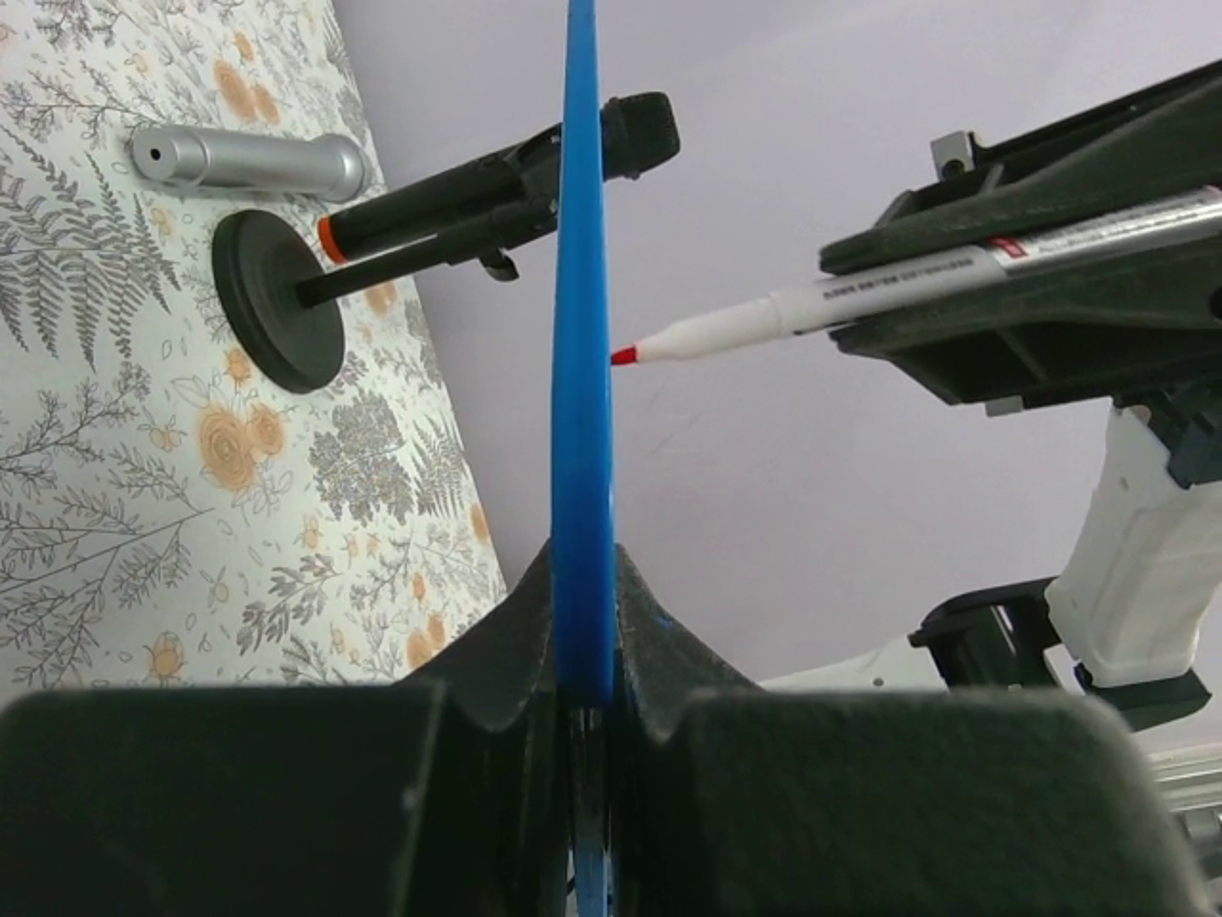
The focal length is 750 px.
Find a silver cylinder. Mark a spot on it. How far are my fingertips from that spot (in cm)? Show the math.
Where the fingertips would meet: pixel (589, 556), depth ~ 14.9 cm
Silver cylinder: pixel (329, 167), depth ~ 52.1 cm
Forward = object depth - fingertip depth = 52.1 - 14.9 = 37.2 cm
Right of the fingertips ~ -18.5 cm
Down from the fingertips ~ -22.7 cm
Straight-line distance = sqrt(forward**2 + right**2 + down**2) = sqrt(37.2**2 + (-18.5)**2 + (-22.7)**2) = 47.3 cm
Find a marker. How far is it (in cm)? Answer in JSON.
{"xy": [833, 300], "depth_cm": 14.9}
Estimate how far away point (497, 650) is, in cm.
8.9
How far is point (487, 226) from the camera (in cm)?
44.0
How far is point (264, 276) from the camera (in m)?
0.437
